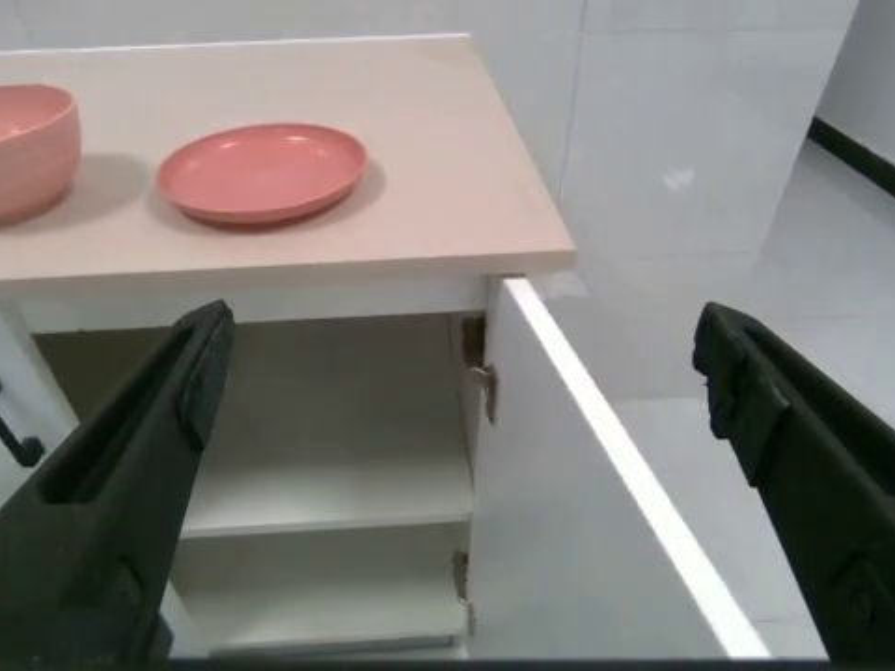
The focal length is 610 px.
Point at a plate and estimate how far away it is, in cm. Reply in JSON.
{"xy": [265, 174], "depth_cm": 52.5}
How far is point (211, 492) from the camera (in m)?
0.699
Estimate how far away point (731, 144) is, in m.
1.005
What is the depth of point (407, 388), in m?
0.803
